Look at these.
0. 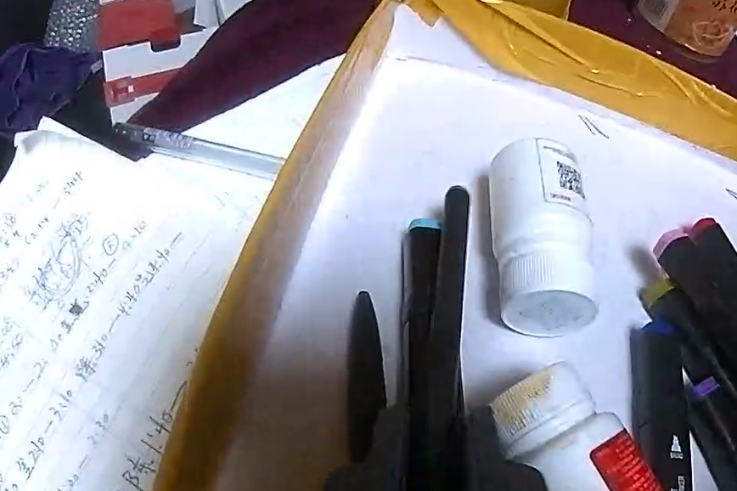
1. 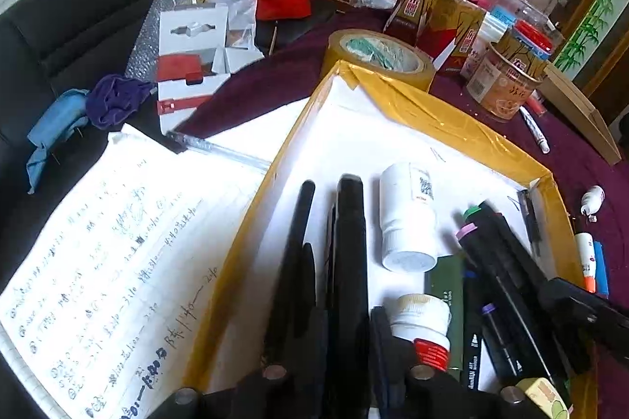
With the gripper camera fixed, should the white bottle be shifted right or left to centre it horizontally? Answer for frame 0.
left

